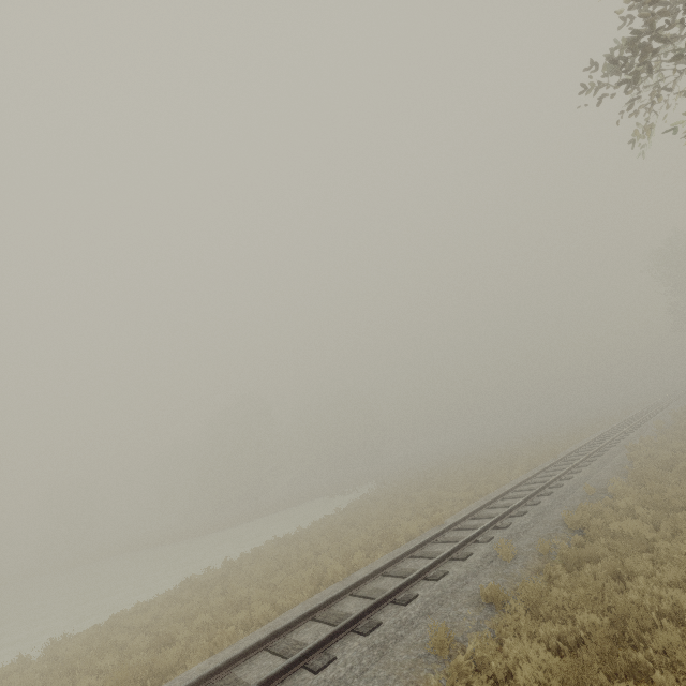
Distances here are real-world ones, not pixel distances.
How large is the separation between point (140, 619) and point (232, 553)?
14888mm

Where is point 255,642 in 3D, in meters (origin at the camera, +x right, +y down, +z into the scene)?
(-1.86, 6.38, 7.30)

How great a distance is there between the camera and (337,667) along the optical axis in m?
6.07

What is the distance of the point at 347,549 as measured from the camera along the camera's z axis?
14.8m

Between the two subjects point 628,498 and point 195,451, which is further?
point 195,451

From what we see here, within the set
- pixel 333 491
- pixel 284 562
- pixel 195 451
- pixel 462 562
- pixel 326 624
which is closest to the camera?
pixel 326 624

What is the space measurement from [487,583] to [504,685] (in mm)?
2746

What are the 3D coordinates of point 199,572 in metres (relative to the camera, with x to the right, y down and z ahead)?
(-9.21, 14.80, 22.08)

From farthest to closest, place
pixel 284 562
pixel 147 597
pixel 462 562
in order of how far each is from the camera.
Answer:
pixel 147 597
pixel 284 562
pixel 462 562

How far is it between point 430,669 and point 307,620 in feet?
11.5

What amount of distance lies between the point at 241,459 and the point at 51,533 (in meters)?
34.6

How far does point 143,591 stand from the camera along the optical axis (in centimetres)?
2191

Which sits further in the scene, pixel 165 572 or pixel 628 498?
pixel 165 572

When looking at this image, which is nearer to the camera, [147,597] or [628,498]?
[628,498]

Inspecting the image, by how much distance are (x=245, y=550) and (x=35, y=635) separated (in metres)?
11.7

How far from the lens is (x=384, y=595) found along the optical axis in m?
7.85
